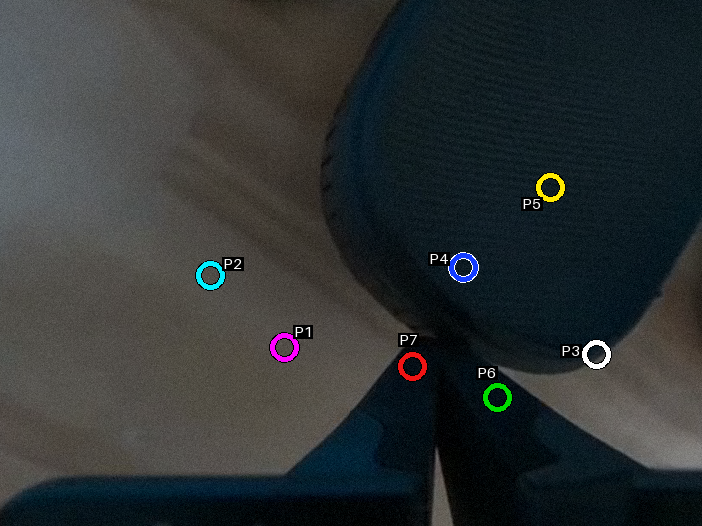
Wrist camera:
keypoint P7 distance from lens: 89mm
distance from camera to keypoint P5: 125mm
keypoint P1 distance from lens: 129mm
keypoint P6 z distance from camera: 77mm
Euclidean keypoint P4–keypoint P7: 36mm
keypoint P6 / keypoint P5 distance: 66mm
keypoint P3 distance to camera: 132mm
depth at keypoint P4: 117mm
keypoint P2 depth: 124mm
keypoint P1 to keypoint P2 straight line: 23mm
